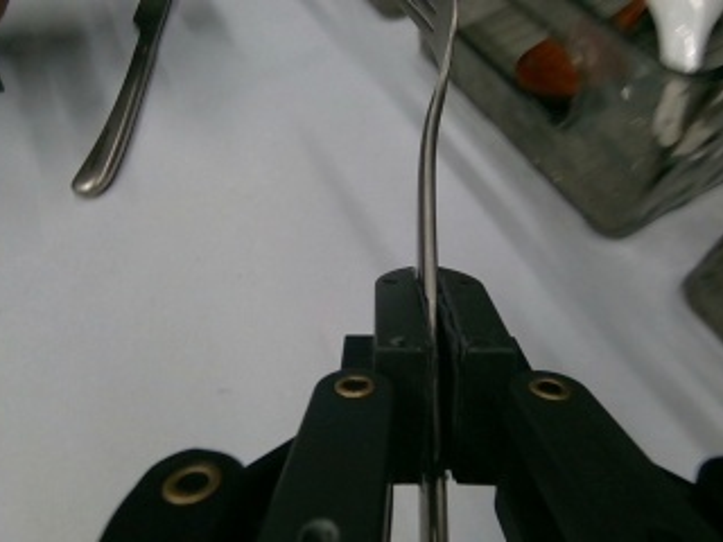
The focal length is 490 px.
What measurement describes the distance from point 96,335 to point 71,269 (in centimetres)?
3.9

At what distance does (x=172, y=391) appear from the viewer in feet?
0.598

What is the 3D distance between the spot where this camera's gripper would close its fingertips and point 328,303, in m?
0.083

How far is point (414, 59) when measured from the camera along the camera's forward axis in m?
0.258

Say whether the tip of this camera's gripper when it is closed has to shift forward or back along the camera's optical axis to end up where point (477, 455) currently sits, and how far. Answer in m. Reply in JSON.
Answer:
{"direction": "back", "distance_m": 0.036}

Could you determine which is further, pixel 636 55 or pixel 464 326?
pixel 636 55

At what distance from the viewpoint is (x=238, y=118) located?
0.835 ft

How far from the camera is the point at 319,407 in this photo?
66mm

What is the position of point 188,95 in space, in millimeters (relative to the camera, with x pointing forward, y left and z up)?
(271, 94, 96)

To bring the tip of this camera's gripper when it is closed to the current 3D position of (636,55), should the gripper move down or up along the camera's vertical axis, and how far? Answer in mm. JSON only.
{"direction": "up", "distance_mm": 66}

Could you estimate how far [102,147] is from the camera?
0.822 feet

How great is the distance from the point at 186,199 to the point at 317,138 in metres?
0.068

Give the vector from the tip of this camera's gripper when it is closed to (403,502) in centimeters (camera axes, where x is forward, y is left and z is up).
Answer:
(3.1, 0.0, -6.1)

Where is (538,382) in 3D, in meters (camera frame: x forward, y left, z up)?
(0.069, -0.025, -0.016)

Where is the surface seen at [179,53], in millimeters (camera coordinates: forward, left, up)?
(293, 108, 129)

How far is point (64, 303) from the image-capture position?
210 mm

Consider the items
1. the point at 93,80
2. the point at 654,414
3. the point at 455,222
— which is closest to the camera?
the point at 654,414

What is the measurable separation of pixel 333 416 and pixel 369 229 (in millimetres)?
147

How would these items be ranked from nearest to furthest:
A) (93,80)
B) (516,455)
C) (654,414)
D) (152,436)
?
1. (516,455)
2. (654,414)
3. (152,436)
4. (93,80)

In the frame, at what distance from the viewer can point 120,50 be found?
0.303 metres

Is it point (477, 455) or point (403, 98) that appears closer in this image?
point (477, 455)

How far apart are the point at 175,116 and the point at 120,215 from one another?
66 millimetres

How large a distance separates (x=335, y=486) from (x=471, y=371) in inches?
1.14

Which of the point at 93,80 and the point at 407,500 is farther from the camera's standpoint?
the point at 93,80

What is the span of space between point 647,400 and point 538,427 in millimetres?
120

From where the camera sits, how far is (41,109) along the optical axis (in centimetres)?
28.3

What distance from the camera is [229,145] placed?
24.6 cm
